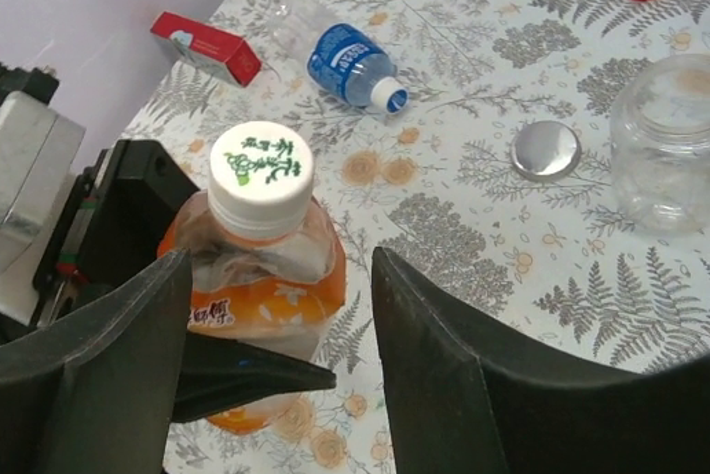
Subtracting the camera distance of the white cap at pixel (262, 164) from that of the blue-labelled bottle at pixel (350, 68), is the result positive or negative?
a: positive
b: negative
a: positive
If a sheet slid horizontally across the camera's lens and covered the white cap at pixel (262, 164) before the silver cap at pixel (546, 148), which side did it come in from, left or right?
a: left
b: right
a: left
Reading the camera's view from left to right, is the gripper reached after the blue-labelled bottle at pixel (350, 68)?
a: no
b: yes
a: no
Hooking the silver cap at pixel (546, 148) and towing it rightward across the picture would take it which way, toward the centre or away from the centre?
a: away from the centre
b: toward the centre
a: away from the centre
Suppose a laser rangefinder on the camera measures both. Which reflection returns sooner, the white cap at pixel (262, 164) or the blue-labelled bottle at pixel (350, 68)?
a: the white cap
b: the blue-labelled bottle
a: the white cap
